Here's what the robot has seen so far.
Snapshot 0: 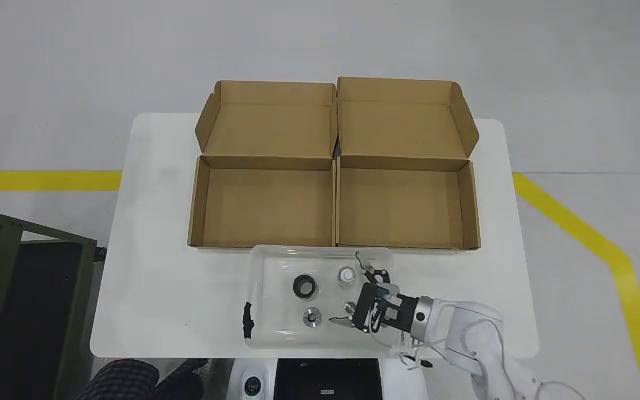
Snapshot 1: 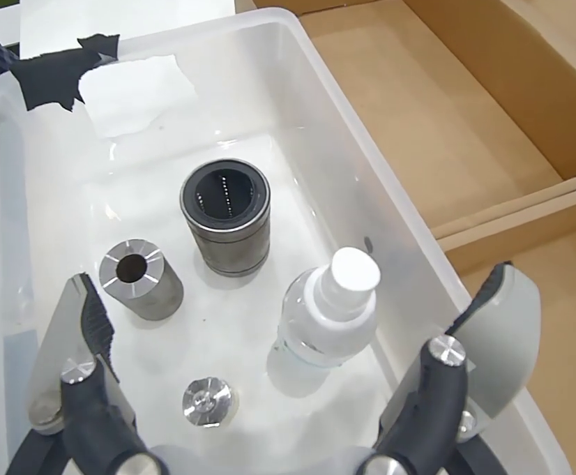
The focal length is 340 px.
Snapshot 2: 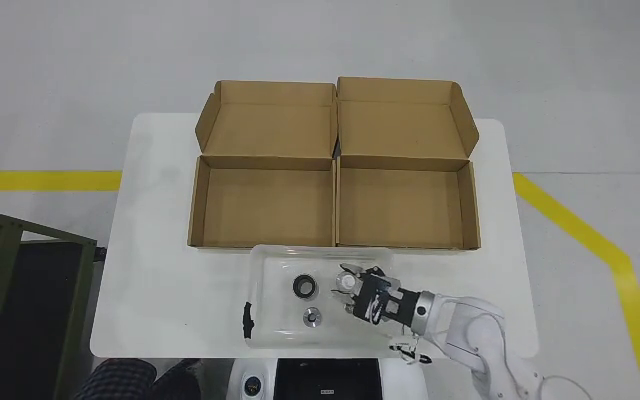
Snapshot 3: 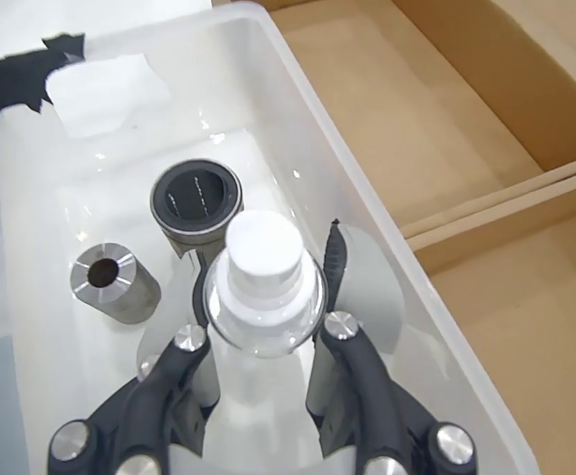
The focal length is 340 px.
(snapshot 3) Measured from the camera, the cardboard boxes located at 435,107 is 13 inches away.
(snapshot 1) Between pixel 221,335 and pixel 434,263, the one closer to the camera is pixel 434,263.
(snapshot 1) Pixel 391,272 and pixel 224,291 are 5 inches apart.
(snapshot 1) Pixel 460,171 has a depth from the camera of 11 inches.
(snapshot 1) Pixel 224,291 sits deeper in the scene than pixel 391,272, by 2 inches.
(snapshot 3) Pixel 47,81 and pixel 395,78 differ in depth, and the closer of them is pixel 47,81.
